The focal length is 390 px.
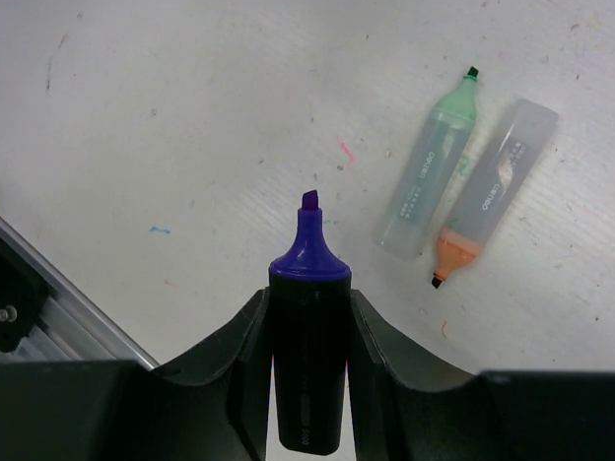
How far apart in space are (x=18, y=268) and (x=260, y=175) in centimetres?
20.9

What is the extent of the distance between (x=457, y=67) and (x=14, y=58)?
32.1cm

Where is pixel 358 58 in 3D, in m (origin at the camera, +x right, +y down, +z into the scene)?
(0.029, -0.097, 0.219)

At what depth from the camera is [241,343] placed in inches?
3.62

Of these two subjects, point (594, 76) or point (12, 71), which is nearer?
point (594, 76)

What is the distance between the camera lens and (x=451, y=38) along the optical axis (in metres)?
0.203

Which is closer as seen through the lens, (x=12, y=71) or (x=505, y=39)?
(x=505, y=39)

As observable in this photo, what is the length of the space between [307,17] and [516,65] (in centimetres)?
11.8

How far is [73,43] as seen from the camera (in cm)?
28.0

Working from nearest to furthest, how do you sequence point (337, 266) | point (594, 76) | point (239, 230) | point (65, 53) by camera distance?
point (337, 266)
point (594, 76)
point (239, 230)
point (65, 53)

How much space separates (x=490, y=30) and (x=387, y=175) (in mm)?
90

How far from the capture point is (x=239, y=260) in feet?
0.822

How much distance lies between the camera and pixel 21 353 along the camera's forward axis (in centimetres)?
31.2

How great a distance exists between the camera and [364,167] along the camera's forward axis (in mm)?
222

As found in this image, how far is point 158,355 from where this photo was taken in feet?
0.904

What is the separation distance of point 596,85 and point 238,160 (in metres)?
0.196

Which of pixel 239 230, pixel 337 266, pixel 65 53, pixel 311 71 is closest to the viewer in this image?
pixel 337 266

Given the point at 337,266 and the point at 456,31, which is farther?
the point at 456,31

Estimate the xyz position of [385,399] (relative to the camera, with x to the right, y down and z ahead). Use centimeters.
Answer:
(1.3, 2.7, 6.2)

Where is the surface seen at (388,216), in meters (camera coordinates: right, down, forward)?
(0.044, -0.008, 0.210)

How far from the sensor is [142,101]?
265 mm

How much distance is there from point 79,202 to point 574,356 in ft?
1.091

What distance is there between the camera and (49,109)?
0.291 meters
